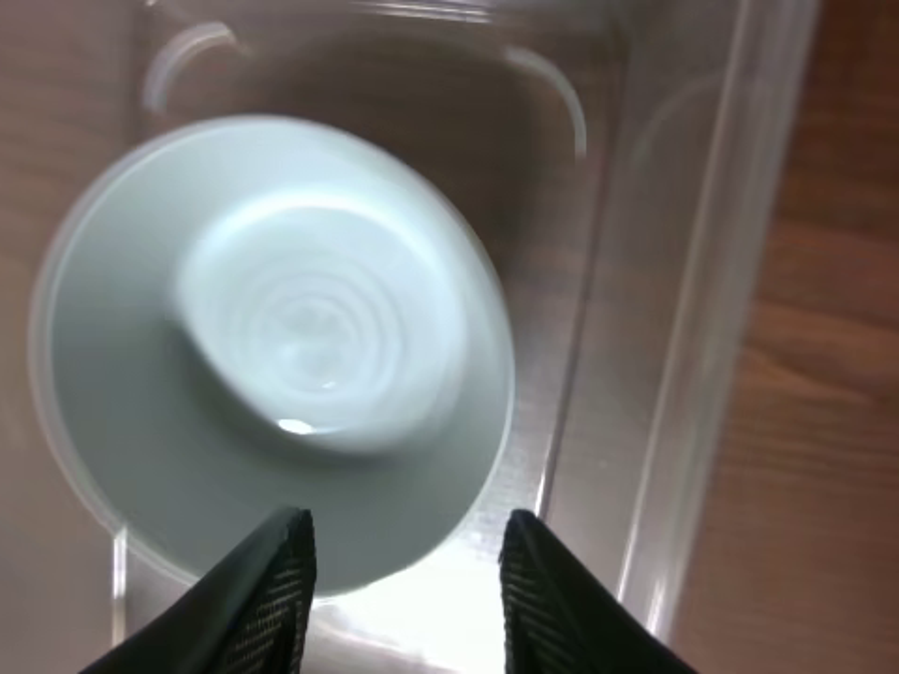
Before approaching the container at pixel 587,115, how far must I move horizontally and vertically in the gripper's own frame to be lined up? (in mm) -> Shift 55 mm right and 56 mm up.
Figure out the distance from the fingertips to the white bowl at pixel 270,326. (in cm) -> That's about 10.9 cm.
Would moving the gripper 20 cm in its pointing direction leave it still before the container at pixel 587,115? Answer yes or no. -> no
